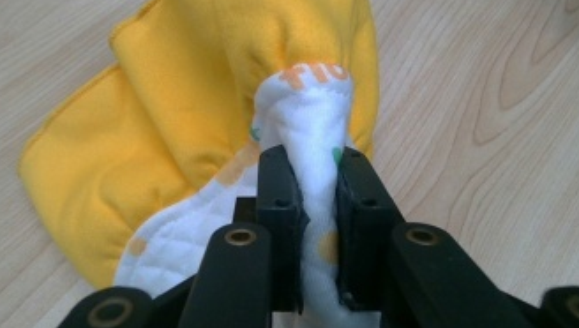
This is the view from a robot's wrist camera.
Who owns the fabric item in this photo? The photo doesn't show who owns it, so I can't tell.
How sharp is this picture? It is a bit soft and low in detail, but the main things are still easy to make out.
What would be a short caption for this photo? Black gripper holding a yellow and white cloth
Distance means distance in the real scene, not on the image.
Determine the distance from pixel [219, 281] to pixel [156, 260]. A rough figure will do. 3 inches
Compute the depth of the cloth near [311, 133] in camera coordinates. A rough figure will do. 3 inches
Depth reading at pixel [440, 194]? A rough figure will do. 7 inches
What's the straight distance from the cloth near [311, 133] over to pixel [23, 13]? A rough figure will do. 8 inches
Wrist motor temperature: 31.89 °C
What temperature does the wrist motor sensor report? 31.89 °C
